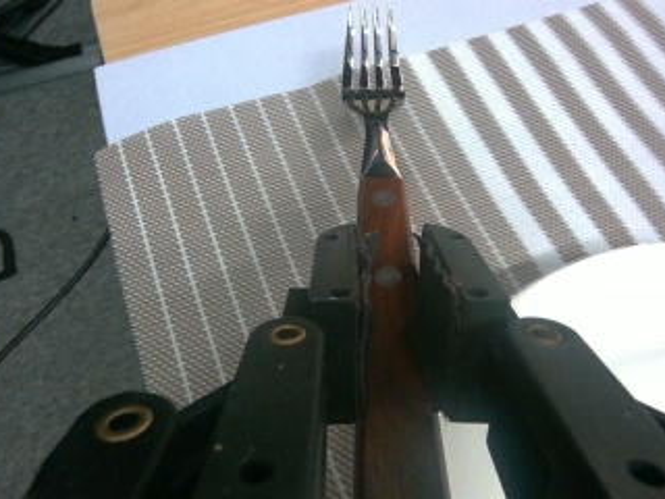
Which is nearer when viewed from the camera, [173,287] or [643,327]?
[643,327]

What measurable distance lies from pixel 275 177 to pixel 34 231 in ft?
2.862

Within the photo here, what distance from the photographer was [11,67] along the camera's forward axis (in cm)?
101.1

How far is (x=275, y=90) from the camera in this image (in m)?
0.212

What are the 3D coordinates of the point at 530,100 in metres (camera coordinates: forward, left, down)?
(0.209, -0.094, -0.070)

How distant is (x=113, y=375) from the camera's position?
77.8 cm

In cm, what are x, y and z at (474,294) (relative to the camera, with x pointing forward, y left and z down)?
(7.7, -2.5, 0.8)

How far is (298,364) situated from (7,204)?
3.438 feet

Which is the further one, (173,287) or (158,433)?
(173,287)

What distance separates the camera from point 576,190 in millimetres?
190

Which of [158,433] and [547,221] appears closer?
[158,433]

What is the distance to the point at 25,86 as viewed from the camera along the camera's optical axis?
3.302 ft

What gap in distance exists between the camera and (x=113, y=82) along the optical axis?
0.215m

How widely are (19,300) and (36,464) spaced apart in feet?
0.932

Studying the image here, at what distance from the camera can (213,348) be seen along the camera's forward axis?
16.7 centimetres

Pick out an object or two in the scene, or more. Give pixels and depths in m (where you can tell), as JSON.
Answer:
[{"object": "grey mat", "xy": [1, 240], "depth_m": 0.870}, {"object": "striped placemat", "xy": [219, 196], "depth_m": 0.190}, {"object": "wooden-handled steel fork", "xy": [377, 125]}]

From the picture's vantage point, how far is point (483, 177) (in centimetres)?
19.3

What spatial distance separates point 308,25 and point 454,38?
0.242ft
